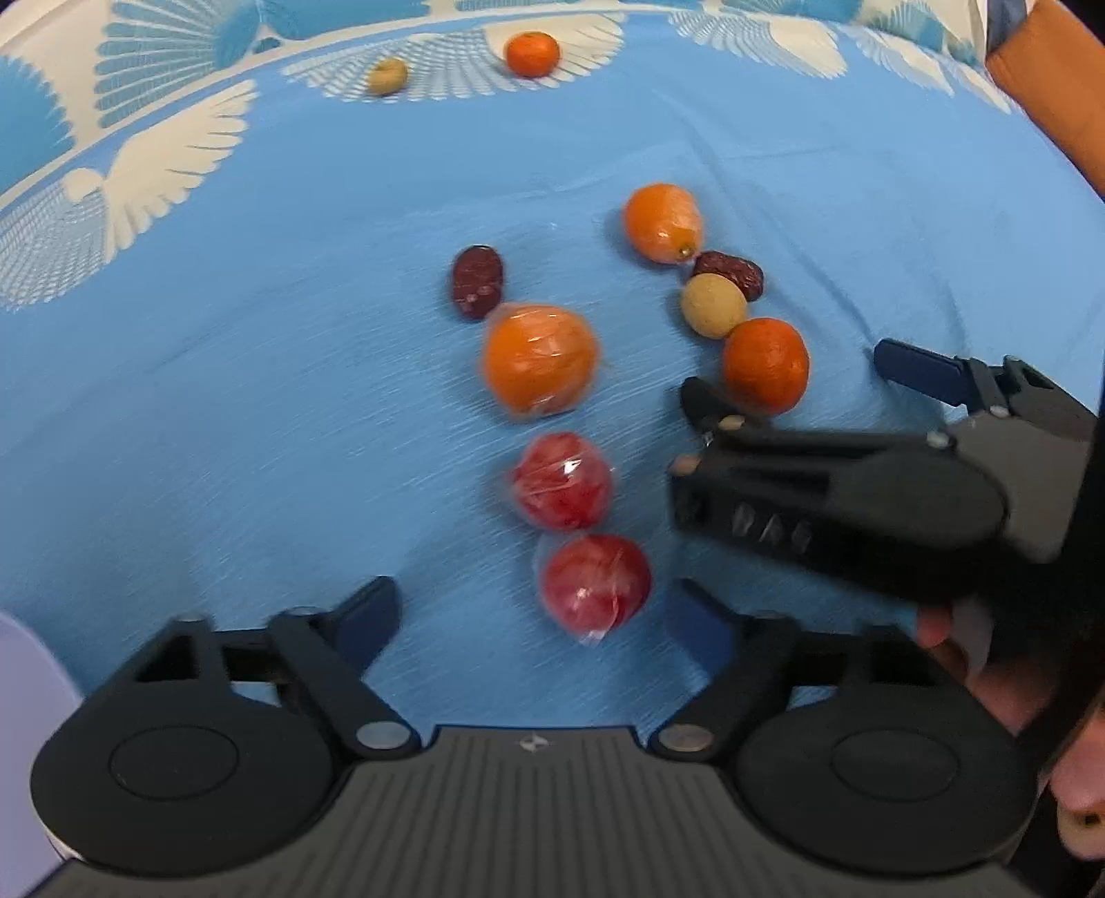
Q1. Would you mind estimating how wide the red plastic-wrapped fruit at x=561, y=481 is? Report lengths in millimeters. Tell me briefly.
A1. About 30 millimeters.

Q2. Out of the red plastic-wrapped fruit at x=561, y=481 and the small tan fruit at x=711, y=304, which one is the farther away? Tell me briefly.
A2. It would be the small tan fruit.

